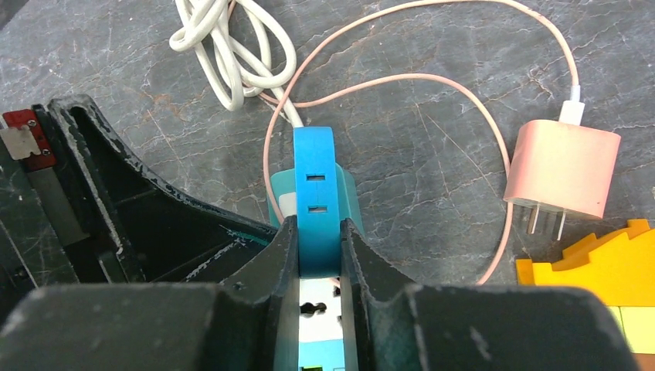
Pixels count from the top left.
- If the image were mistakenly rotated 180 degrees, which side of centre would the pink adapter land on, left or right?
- left
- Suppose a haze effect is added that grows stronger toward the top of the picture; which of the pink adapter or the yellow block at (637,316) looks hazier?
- the pink adapter
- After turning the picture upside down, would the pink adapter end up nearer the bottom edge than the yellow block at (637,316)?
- yes
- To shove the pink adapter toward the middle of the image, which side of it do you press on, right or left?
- right
